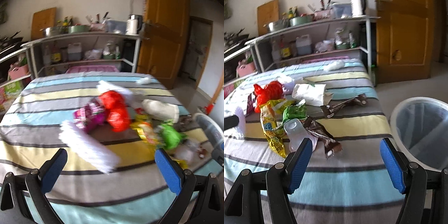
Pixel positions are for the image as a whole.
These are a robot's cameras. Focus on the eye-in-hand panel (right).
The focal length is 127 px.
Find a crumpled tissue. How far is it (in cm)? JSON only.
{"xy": [335, 65], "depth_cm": 40.4}
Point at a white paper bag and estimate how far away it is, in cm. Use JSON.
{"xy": [309, 93], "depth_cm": 25.0}
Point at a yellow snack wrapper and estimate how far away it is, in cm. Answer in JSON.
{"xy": [270, 128], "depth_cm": 19.1}
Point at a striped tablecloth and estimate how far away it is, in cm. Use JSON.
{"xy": [346, 176], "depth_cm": 13.9}
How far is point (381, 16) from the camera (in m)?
0.929
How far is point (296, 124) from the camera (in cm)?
16.0
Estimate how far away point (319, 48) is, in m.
1.201
